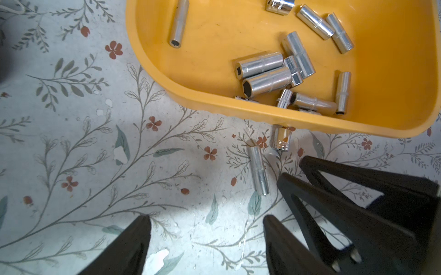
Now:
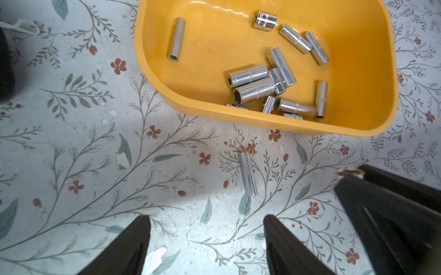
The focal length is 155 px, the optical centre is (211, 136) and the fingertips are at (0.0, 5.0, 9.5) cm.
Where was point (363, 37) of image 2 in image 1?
[398, 18]
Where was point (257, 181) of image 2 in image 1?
[269, 178]
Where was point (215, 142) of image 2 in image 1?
[222, 135]
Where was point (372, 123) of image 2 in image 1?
[407, 122]
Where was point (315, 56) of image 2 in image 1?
[336, 42]
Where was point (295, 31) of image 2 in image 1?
[315, 14]
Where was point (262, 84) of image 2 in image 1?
[276, 74]
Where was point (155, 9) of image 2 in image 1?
out of view
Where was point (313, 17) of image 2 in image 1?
out of view
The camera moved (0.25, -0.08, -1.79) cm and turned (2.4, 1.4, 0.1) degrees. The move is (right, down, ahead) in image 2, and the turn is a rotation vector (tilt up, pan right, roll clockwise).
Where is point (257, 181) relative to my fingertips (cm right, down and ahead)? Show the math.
Same point in image 1: (269, 178)
Lens distortion: small
Corrected for the turn = (269, 178) rotated by (-2.4, -1.4, -0.1) degrees = (265, 185)
Shift in x = 265 - 257 = 8 px, too small to triangulate
Estimated depth ≈ 18.0 cm
Right of the camera ≈ 5.5 cm
Down from the camera ≈ 5.0 cm
Offset = (right, down, depth) - fingertips = (5.5, 5.0, 18.0) - (0.0, 5.0, 9.5) = (5.5, 0.0, 8.5) cm
Between the fingers? no
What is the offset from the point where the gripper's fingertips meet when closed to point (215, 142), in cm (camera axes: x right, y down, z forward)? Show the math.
Same point in image 1: (222, 135)
Lens distortion: small
Corrected for the turn = (222, 135) rotated by (-2.4, -1.4, -0.1) degrees = (218, 141)
Shift in x = 218 - 215 = 3 px, too small to triangulate
Estimated depth ≈ 17.8 cm
Right of the camera = (x - centre x) × depth / focal length = (215 - 211) × 17.8 / 155 = 0.5 cm
Down from the camera = (y - centre y) × depth / focal length = (142 - 136) × 17.8 / 155 = 0.7 cm
Offset = (right, down, depth) - fingertips = (0.5, 0.7, 17.8) - (0.0, 5.0, 9.5) = (0.5, -4.3, 8.3) cm
Between the fingers? no
